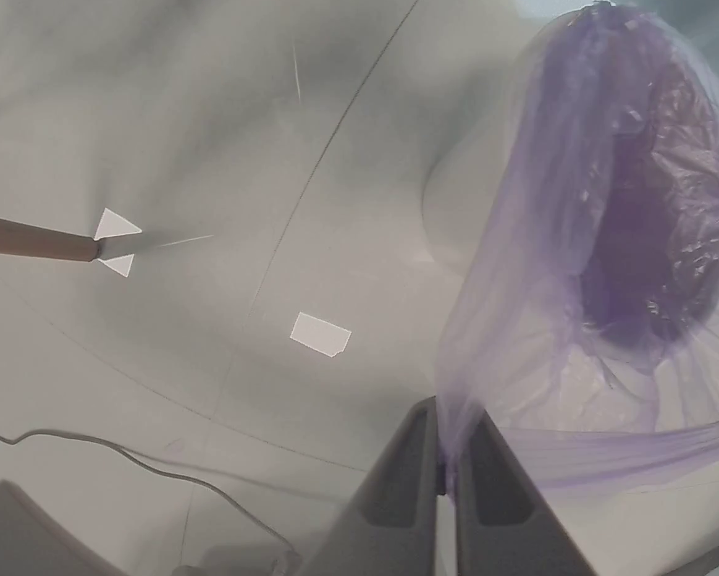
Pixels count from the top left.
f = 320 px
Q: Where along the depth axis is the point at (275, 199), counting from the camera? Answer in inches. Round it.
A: 14 in
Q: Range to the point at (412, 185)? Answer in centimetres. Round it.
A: 35 cm
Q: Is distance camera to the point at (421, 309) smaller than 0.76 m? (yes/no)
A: yes
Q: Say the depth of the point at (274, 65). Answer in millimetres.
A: 322 mm
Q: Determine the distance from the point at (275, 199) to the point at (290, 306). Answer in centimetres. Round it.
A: 12 cm
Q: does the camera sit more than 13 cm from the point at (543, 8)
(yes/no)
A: yes
